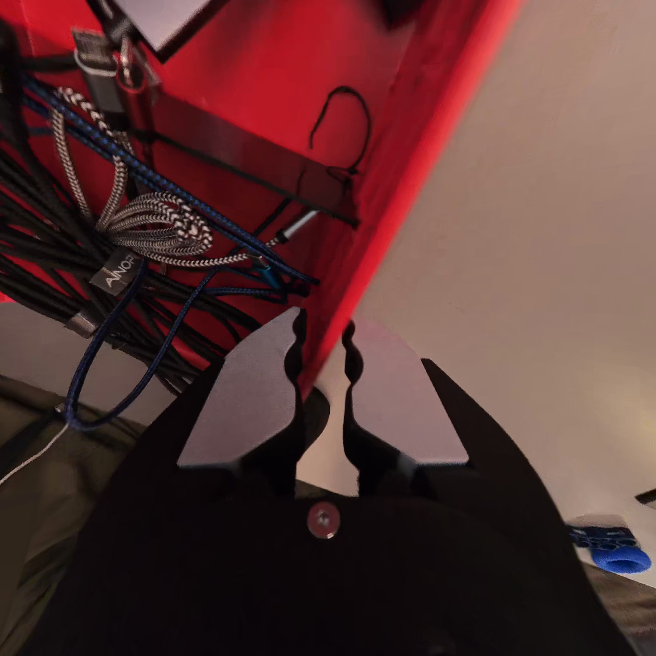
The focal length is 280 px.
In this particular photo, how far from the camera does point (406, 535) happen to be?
4.8 cm

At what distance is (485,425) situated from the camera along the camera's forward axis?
0.072m

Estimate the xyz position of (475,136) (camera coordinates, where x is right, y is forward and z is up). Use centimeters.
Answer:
(7.4, 13.9, 9.7)

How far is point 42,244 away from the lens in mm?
131

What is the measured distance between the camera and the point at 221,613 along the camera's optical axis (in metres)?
0.040

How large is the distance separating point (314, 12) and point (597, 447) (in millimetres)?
382

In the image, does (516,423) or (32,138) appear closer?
(32,138)

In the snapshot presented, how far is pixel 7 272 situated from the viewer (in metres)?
0.140

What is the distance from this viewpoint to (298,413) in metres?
0.075

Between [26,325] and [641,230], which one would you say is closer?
[641,230]

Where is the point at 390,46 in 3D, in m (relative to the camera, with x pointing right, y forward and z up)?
(0.028, 0.124, 0.127)

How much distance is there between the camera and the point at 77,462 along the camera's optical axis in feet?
1.168

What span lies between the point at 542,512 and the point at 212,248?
190 mm

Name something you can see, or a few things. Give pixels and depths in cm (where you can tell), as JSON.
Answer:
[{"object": "tabletop", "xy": [532, 248], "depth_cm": 16.5}, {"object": "red bin", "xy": [284, 89], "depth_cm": 13.8}, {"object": "braided cables", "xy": [160, 227]}, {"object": "grey hub", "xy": [170, 17], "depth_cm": 7.8}]

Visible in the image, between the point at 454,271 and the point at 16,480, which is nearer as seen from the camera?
the point at 454,271

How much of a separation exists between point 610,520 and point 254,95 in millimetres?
612

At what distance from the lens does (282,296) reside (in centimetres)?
16.5

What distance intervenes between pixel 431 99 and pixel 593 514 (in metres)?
0.535
